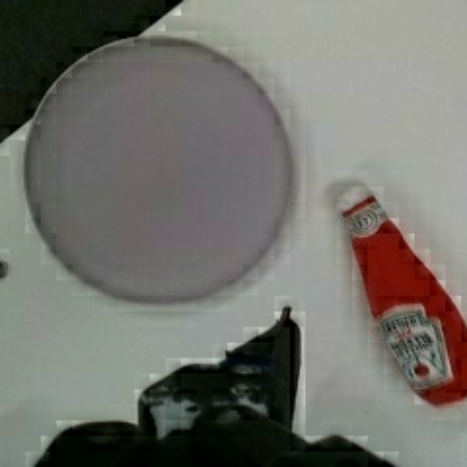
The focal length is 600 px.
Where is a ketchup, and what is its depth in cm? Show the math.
Location: (415, 312)
Edge pixels: (346, 192), (461, 397)
Apparent span = √((461 - 346)² + (397 - 192)²) = 235 px
Physical span ≈ 19.9 cm
Distance = focal length · physical span / apparent span = 600 · 19.9 / 235 = 50.8 cm
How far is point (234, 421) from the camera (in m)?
0.10
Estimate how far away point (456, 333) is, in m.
0.51
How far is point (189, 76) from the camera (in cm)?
49.5
